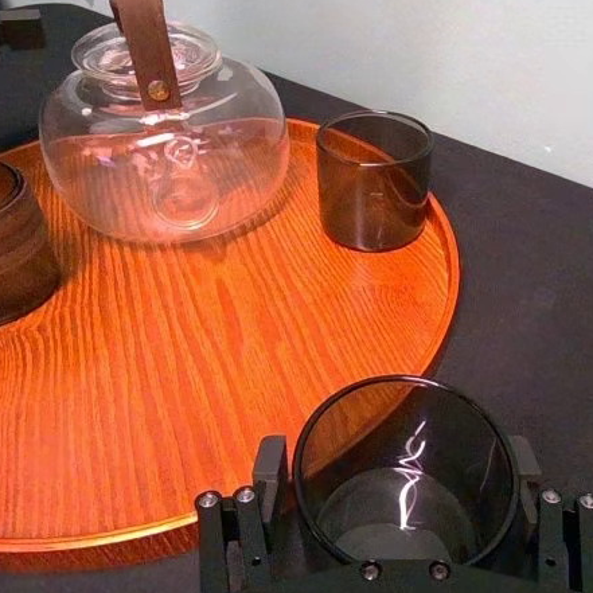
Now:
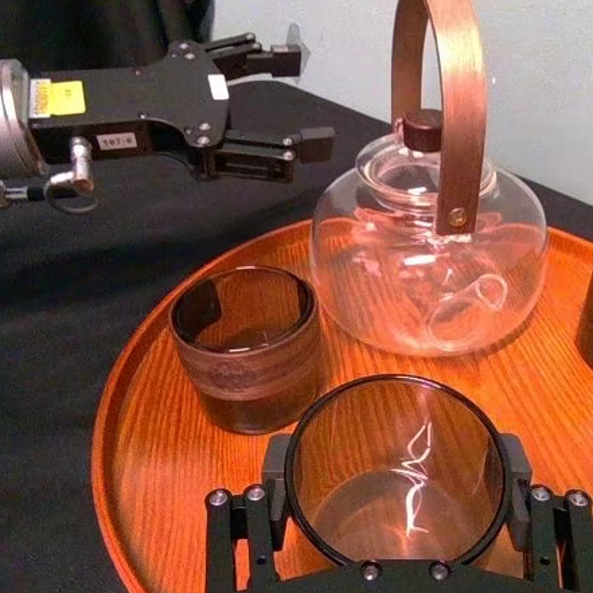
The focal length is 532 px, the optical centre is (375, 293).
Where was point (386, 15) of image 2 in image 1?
out of view
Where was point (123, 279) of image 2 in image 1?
out of view
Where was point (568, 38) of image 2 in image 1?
out of view
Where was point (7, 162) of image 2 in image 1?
out of view
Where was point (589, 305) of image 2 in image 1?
[319, 179]
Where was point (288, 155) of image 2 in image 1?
out of view
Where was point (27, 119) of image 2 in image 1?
out of view
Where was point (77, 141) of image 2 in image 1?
out of view
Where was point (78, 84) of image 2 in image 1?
out of view
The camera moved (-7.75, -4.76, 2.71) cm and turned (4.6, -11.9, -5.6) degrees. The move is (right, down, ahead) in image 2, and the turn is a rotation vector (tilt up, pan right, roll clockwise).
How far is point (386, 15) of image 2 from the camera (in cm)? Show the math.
Match in image 1: out of view, so can't triangulate
Depth by eye ~ 56.5 cm
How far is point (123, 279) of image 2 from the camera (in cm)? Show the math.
Match in image 1: out of view, so can't triangulate
Depth by eye ~ 38.8 cm
